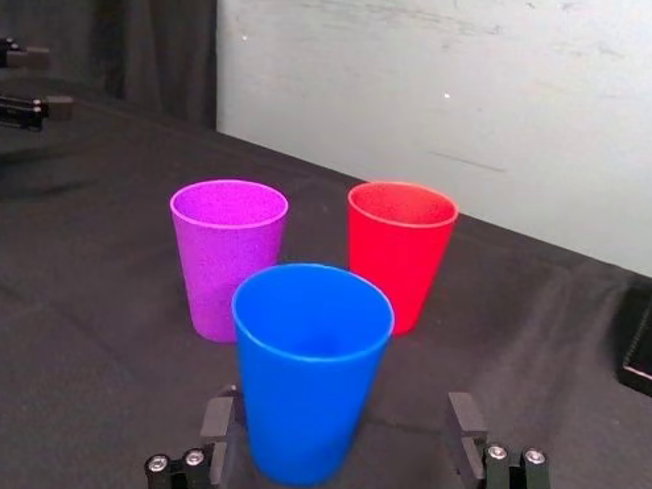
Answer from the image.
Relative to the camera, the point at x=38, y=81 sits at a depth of 82cm.
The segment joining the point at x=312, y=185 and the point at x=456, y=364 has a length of 28cm.
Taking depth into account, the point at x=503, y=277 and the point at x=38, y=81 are 78cm apart.
